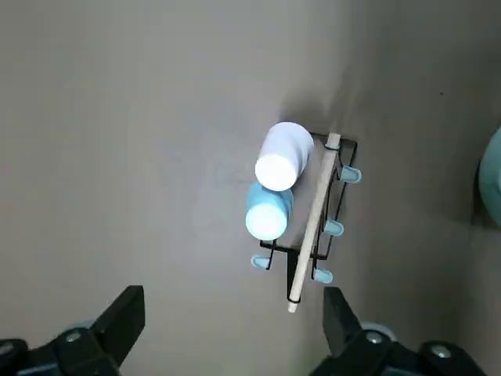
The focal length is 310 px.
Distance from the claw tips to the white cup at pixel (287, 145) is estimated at 28.3 centimetres.
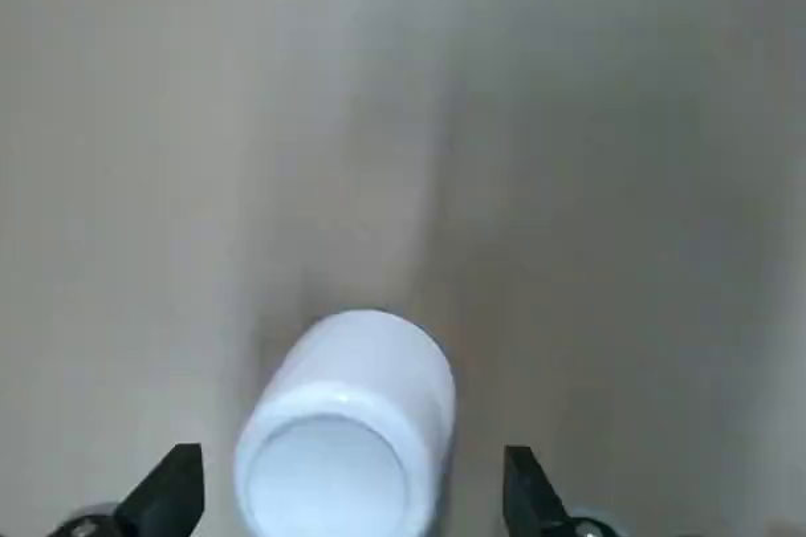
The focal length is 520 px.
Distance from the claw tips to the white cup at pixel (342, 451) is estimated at 2.3 centimetres.
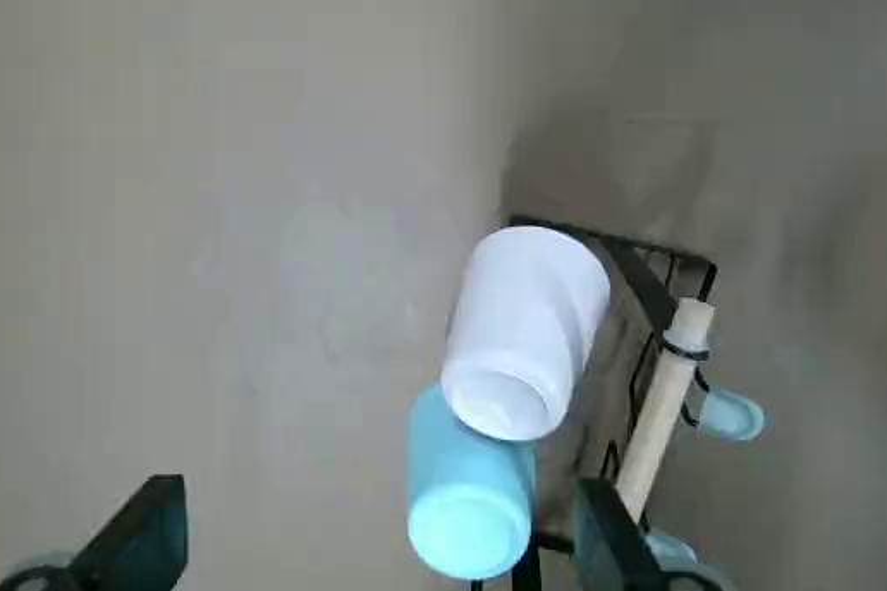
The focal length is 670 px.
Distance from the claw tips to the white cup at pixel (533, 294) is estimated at 16.6 centimetres.
